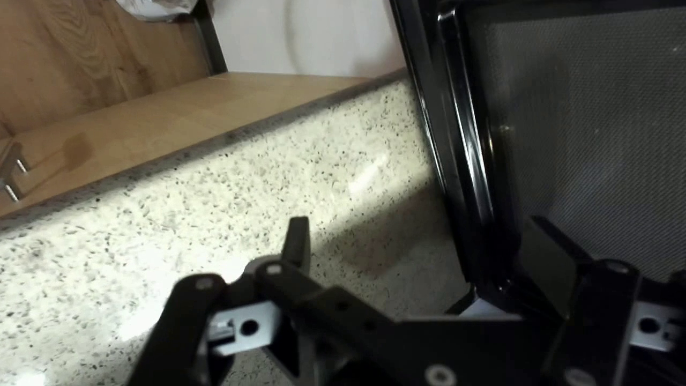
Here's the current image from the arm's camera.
how far away is the spot at pixel column 370, row 295 from the camera in this shot
(A) 82 centimetres
(B) 10 centimetres
(C) 40 centimetres
(D) 20 centimetres
-> (C)
Please tell me whether the spot at pixel column 38, row 322 or the spot at pixel column 191, row 342 is farther from the camera.
(A) the spot at pixel column 38, row 322
(B) the spot at pixel column 191, row 342
-> (A)
Please tell me the depth of the spot at pixel column 592, row 36 as seen from the camera.
(A) 28 centimetres
(B) 43 centimetres
(C) 19 centimetres
(D) 12 centimetres
-> (A)
Identify whichever of the spot at pixel column 394, row 87 and the spot at pixel column 120, row 166 lies farther from the camera.
(A) the spot at pixel column 120, row 166
(B) the spot at pixel column 394, row 87
-> (A)
If you measured straight from the spot at pixel column 191, row 342 to the spot at pixel column 394, row 87 with a ruler, what would you get?
(A) 30 centimetres
(B) 16 centimetres
-> (A)
What's the depth of the spot at pixel column 320, row 24 in this frame?
(A) 119 centimetres
(B) 236 centimetres
(C) 60 centimetres
-> (C)
Based on this photo, what's the distance between the spot at pixel column 320, row 24 and the spot at pixel column 370, row 295?
(A) 151 centimetres
(B) 98 centimetres
(C) 64 centimetres
(D) 42 centimetres
-> (D)
